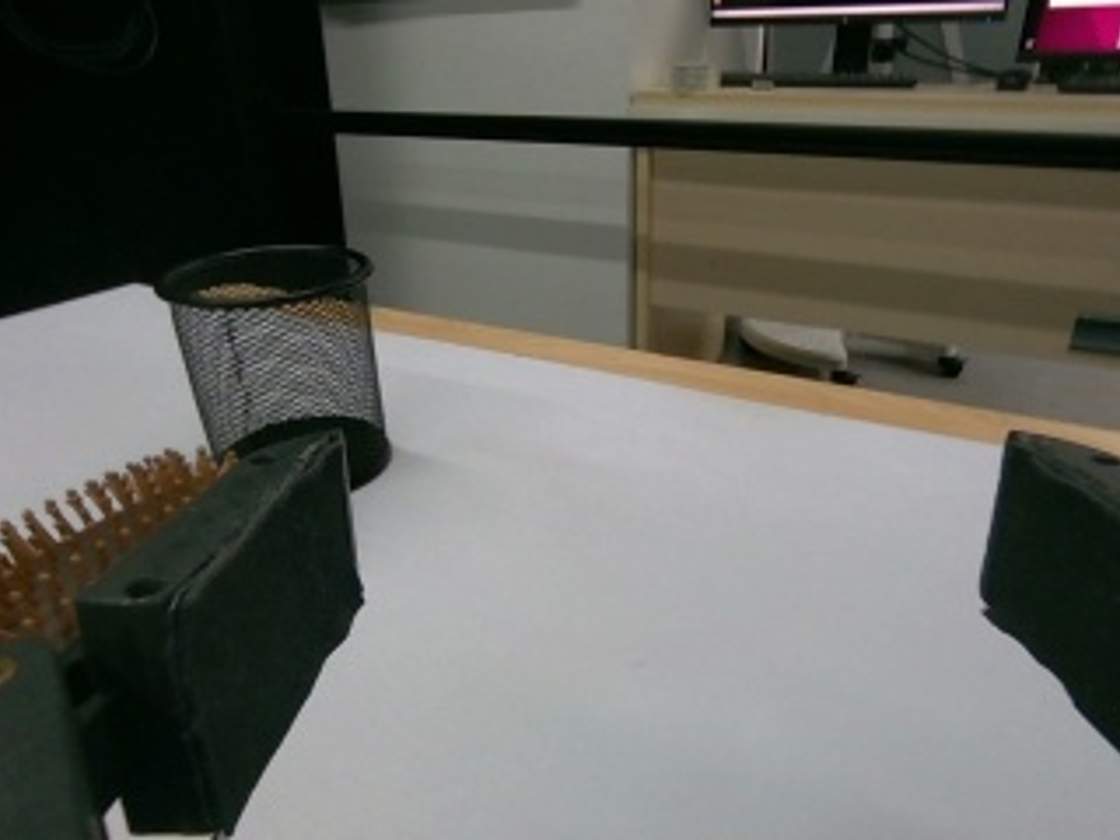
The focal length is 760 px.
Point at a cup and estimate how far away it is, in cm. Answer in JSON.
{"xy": [271, 306], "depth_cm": 30.4}
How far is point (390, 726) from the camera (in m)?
0.231
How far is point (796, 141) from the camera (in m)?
1.062
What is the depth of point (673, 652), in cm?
25.9
